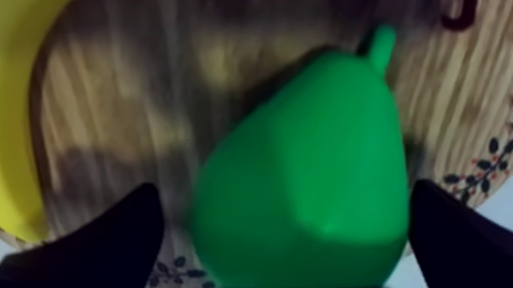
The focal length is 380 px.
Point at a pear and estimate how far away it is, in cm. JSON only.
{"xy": [309, 188], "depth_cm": 9.8}
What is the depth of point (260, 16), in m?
0.125
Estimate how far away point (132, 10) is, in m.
0.119
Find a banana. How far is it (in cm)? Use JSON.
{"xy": [3, 86], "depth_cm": 9.4}
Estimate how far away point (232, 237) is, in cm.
10.2
